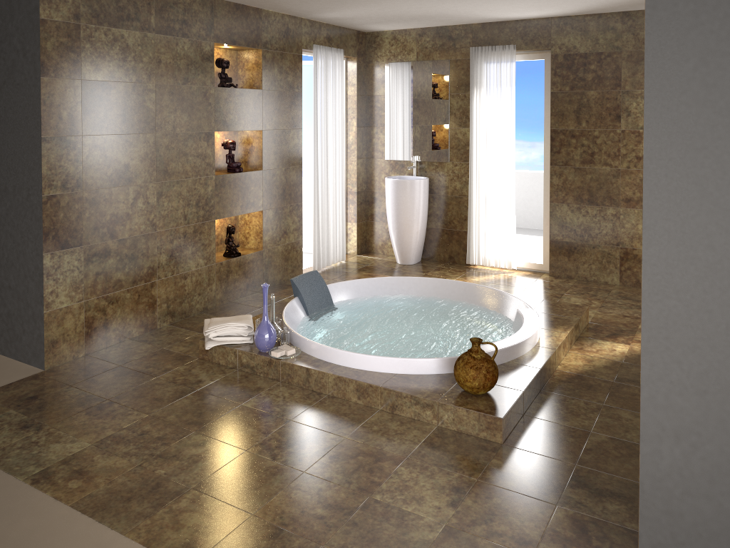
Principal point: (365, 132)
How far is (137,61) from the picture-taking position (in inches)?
170

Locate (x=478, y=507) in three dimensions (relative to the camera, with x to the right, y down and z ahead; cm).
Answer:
(45, 149, 245)

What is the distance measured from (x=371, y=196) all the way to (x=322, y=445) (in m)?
4.16

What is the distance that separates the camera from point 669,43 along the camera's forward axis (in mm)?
1959

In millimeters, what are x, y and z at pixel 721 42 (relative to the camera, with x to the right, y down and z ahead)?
(1090, -274, 1886)

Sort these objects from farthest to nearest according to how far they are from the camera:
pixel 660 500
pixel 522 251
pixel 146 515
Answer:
pixel 522 251, pixel 146 515, pixel 660 500

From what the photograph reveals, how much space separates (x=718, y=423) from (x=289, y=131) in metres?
4.38

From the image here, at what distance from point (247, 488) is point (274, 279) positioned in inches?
122

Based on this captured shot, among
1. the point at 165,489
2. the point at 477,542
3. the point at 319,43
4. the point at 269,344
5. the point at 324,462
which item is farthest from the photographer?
the point at 319,43

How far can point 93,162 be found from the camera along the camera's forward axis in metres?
4.03

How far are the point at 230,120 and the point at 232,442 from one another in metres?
2.74

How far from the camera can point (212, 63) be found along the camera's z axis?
16.2ft

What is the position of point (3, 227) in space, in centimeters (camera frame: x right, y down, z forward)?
(-232, 62, 396)

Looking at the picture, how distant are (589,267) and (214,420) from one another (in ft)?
12.8

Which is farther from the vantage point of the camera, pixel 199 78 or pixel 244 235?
pixel 244 235

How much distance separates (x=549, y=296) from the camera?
17.4 ft

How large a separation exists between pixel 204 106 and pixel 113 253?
1314 millimetres

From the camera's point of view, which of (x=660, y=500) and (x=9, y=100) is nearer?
(x=660, y=500)

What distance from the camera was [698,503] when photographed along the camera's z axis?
76.7 inches

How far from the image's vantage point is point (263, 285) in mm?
3741

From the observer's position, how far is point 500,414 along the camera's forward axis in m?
2.95

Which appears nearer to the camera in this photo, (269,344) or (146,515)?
(146,515)

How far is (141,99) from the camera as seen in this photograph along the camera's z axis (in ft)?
14.3
